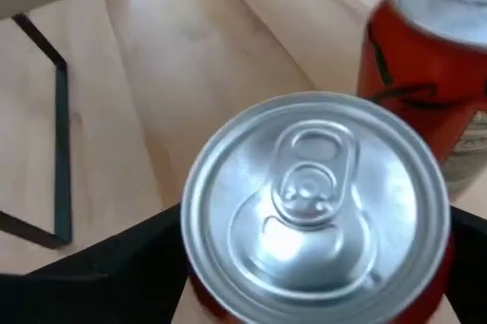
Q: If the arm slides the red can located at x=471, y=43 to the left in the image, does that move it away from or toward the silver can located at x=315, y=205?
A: toward
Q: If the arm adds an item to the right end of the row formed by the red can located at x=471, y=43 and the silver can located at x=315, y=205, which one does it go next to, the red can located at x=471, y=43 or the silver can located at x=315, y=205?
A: the red can
